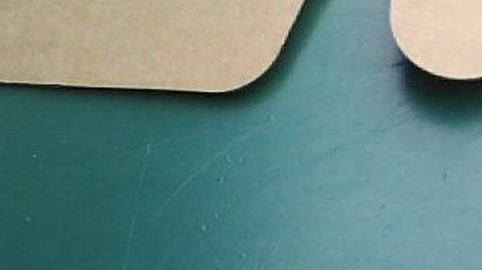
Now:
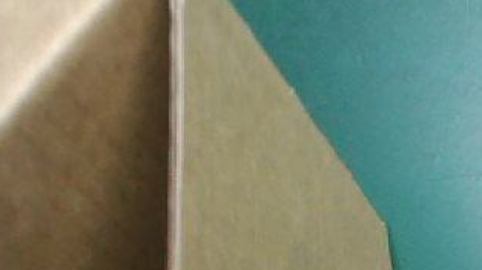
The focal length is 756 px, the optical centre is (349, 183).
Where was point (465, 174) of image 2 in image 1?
out of view
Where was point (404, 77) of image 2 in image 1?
out of view
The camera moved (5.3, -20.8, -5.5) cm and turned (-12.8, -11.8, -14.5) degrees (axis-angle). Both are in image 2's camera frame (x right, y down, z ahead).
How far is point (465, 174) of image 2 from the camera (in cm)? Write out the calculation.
Same point in image 1: out of view, so can't triangulate
Depth: about 27.7 cm
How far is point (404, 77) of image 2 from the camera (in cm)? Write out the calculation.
Same point in image 1: out of view, so can't triangulate
Depth: about 28.9 cm
